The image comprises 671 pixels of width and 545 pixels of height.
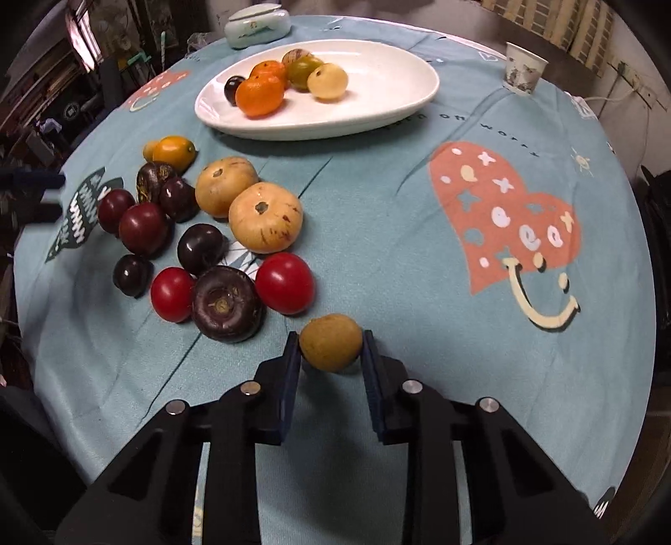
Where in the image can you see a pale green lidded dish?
[257,22]

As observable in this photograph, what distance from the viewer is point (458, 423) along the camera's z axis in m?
0.06

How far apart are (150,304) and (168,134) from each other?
0.21 metres

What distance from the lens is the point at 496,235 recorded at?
6.07 inches

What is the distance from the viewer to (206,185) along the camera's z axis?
0.15 metres

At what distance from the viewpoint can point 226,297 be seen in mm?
129

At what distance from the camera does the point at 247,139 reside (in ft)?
0.66

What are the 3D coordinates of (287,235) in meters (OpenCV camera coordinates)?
(-0.025, -0.021, 0.139)

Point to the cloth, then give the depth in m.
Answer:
(419, 335), 0.135 m

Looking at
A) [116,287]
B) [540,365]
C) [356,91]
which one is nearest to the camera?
[540,365]

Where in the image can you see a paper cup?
[524, 67]

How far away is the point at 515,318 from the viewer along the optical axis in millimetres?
132

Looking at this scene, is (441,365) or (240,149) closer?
(441,365)

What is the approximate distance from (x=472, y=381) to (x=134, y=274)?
0.22 metres

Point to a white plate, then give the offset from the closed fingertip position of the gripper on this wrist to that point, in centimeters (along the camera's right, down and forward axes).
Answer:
[399,84], offset (7.2, -24.4, 9.0)

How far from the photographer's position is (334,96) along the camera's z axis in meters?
0.20

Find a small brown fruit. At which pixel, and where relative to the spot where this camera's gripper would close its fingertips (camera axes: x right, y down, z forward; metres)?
(331, 343), offset (-0.002, -0.008, -0.025)

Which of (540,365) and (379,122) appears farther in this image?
(379,122)

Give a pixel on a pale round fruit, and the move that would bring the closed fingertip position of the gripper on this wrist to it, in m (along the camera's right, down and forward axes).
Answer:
[327,81], offset (-0.005, -0.214, 0.059)

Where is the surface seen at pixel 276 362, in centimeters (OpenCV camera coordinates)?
(-2.2, 3.4, 9.4)

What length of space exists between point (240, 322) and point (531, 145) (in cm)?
31.8

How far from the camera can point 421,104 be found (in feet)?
0.54

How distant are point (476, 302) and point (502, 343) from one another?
3.1cm
